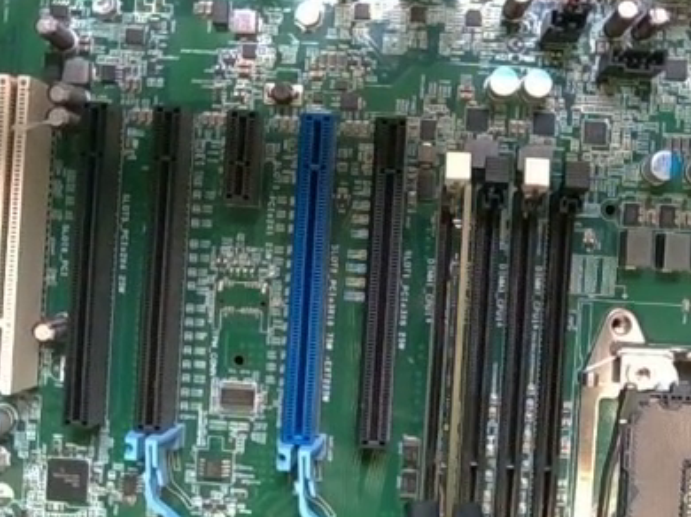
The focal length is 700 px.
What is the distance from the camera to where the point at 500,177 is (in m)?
0.179

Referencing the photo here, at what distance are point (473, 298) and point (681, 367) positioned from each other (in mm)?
62

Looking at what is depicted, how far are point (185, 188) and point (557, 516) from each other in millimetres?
141

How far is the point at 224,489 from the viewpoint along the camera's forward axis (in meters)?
0.202

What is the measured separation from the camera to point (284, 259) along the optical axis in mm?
201

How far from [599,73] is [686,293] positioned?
0.067 metres

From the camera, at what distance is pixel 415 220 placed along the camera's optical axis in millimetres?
198

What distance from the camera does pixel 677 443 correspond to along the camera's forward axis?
190 mm

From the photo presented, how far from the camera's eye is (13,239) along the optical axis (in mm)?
192

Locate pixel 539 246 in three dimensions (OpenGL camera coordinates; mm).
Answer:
(55, 3, -193)

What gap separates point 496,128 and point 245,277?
0.083 m

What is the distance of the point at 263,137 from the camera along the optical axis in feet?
0.662

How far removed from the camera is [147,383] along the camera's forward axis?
199 mm

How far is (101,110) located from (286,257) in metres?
0.065

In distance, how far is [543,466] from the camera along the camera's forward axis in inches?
7.58

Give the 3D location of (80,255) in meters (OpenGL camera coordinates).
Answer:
(-0.074, 0.001, -0.200)

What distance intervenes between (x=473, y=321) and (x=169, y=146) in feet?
0.324

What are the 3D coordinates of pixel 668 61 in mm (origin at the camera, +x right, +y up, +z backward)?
(92, 56, -192)
